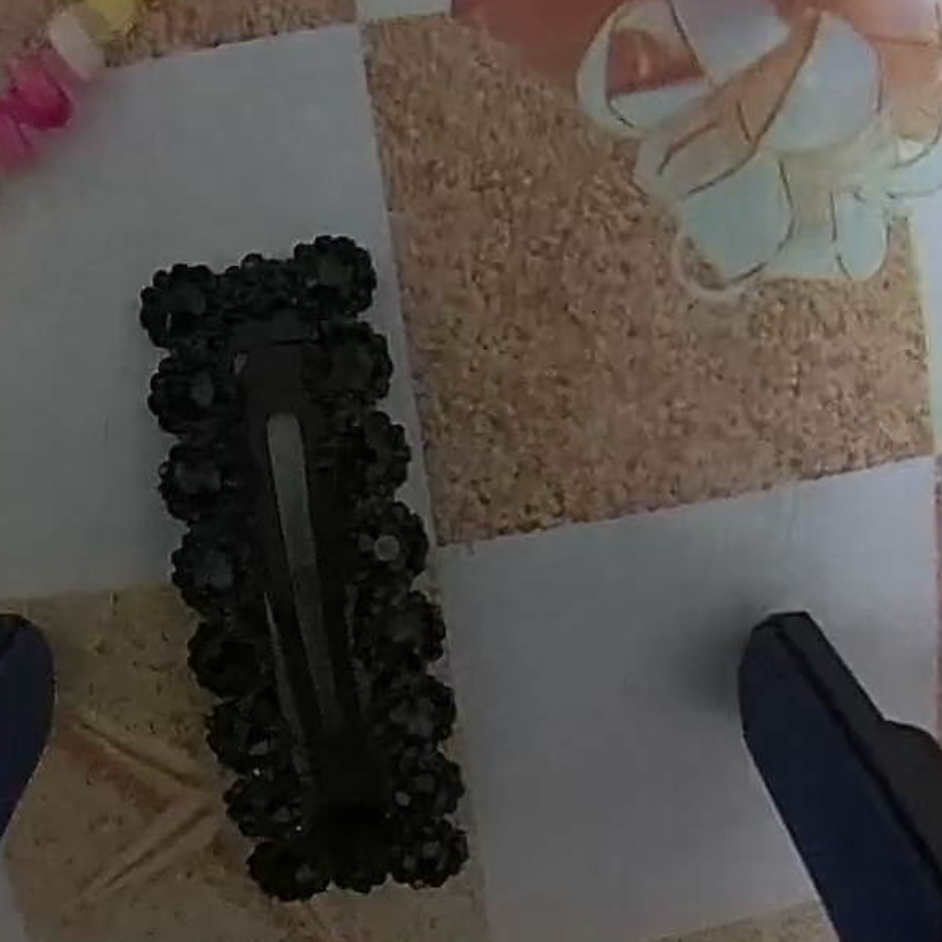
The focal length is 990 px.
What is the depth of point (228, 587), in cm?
10.7
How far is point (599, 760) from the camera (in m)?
0.116
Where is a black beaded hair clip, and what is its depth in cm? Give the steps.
Position in the image: (298, 563)
Edges: (185, 598), (427, 551)
Span in the image = sqrt((427 - 185)**2 + (598 - 551)**2) = 247 px
Physical span ~ 2.8 cm
Depth = focal length * physical span / span in the image = 990 * 2.8 / 247 = 11.2 cm
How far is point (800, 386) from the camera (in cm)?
11.4
